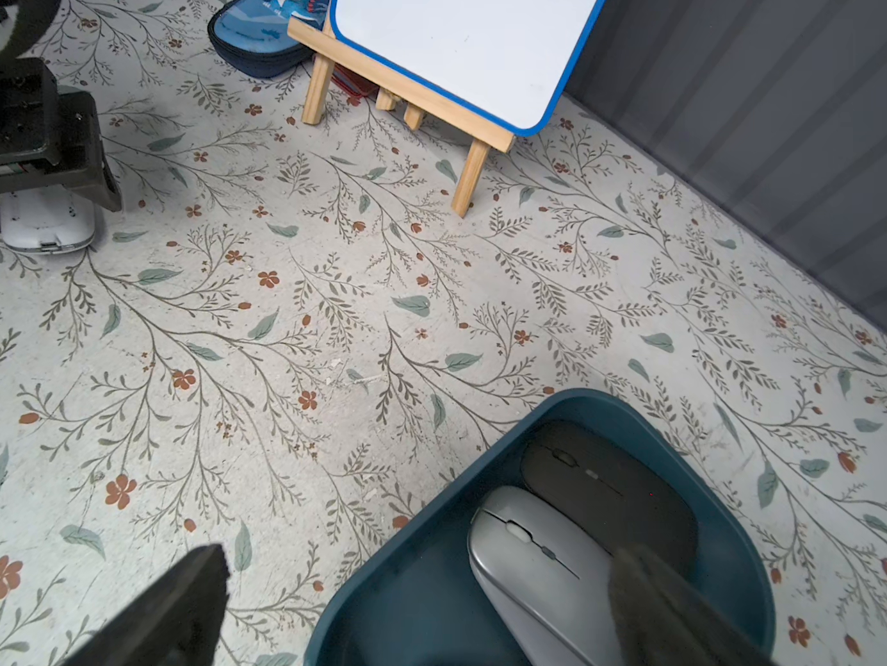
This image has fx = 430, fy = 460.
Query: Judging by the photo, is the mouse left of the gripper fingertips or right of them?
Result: Right
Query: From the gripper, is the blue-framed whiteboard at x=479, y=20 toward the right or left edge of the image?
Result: Right
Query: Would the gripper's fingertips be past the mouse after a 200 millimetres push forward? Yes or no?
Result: Yes
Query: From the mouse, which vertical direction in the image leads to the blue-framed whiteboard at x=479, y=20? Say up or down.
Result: Up
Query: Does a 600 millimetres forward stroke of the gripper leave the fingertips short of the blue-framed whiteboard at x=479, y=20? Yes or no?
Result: No
